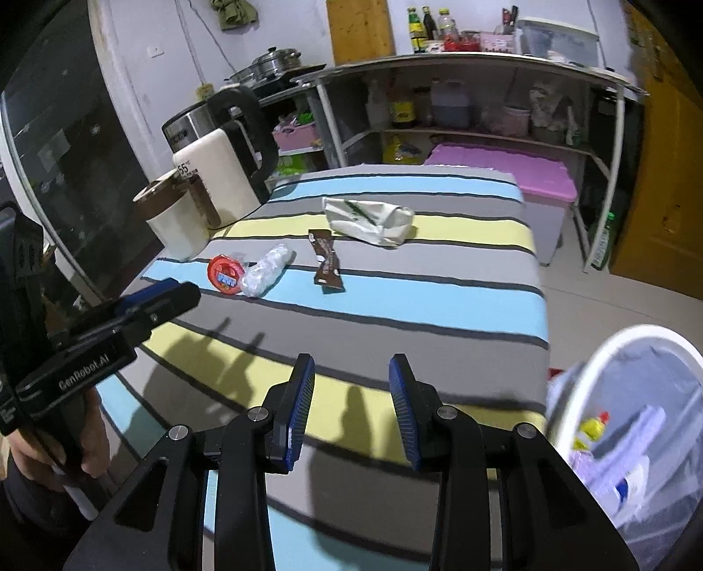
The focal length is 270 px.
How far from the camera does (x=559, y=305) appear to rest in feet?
2.283

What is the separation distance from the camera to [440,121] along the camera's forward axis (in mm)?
912

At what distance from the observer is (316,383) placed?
7.43 inches

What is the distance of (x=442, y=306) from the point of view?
206 mm

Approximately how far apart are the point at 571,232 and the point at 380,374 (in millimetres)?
1245

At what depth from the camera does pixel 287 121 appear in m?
0.955

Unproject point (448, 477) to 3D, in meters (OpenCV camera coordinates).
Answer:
(0.024, 0.045, 0.052)

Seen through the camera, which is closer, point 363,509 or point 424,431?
point 424,431

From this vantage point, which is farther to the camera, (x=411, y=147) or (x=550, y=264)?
(x=411, y=147)

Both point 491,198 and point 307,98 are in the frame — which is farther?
point 307,98

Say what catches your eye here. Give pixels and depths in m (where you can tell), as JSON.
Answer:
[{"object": "red round lid", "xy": [225, 273], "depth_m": 0.270}, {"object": "brown snack wrapper", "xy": [326, 262], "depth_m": 0.257}, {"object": "clear liner", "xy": [630, 388]}, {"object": "pink box", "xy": [534, 174], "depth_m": 0.666}, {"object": "white crumpled packet", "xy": [369, 218], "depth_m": 0.261}, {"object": "metal shelf", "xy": [462, 58]}]

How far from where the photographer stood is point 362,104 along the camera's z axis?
1005mm

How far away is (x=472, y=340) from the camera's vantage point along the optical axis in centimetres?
17.9

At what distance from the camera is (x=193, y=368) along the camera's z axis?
8.83 inches

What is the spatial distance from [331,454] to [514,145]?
117.0 centimetres

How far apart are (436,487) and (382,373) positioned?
0.285 feet

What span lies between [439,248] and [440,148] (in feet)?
2.972

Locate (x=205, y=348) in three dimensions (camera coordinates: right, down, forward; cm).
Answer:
(-14.2, 5.3, 23.8)
